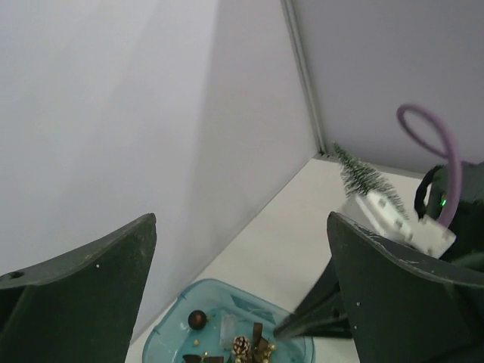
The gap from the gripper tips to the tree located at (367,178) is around 38.1 cm.
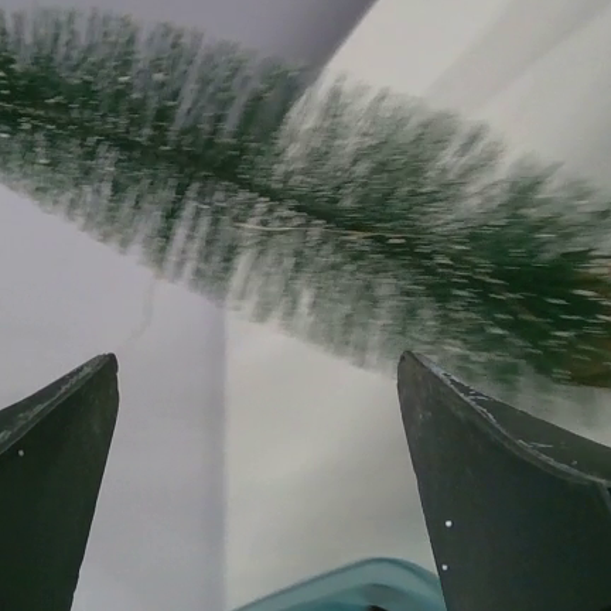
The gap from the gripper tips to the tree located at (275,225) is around 10.3 cm.
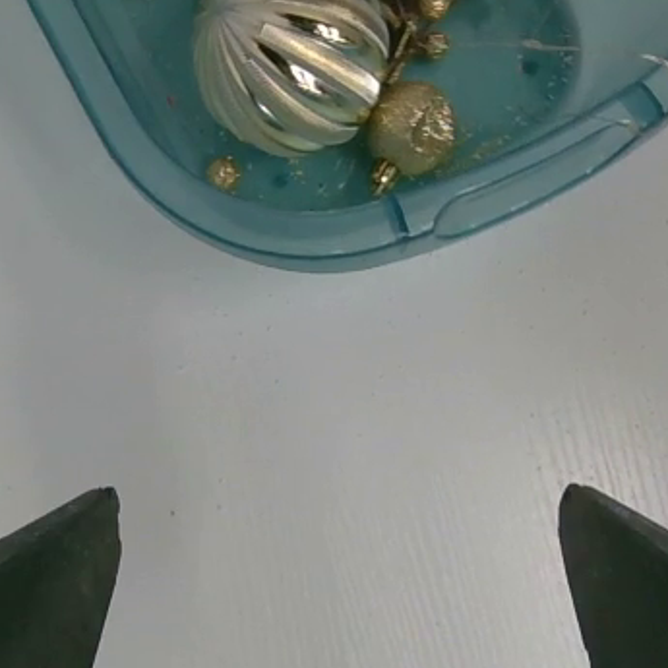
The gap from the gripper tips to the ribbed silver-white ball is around 19.1 cm.
